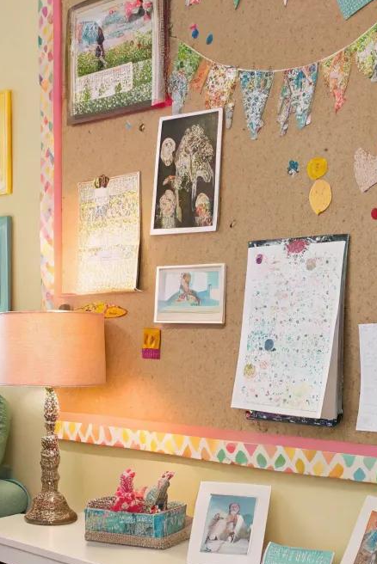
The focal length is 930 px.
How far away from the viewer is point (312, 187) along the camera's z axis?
2119mm

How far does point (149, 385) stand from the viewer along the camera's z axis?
2475 millimetres

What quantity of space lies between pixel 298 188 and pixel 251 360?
42 cm

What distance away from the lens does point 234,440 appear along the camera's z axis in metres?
2.24

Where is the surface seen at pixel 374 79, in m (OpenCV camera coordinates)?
(0.41, -0.44, 2.02)

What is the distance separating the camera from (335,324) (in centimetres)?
204

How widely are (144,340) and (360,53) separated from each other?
940mm

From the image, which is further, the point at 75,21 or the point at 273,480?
the point at 75,21

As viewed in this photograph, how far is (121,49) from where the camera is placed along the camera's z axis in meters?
2.58

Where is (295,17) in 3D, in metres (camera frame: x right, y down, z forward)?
(0.25, -0.61, 2.17)

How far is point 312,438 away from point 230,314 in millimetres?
381

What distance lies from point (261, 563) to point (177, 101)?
3.87ft

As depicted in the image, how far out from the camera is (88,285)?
2.66m

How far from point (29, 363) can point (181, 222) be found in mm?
537

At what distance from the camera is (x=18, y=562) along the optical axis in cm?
232

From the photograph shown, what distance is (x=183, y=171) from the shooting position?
2397 millimetres

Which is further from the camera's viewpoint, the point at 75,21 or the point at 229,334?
the point at 75,21

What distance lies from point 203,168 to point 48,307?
2.39 ft

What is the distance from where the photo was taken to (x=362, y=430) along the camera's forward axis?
6.50 feet

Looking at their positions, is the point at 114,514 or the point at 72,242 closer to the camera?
the point at 114,514

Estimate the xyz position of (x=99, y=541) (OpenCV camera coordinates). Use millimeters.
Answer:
(-216, 630, 2237)
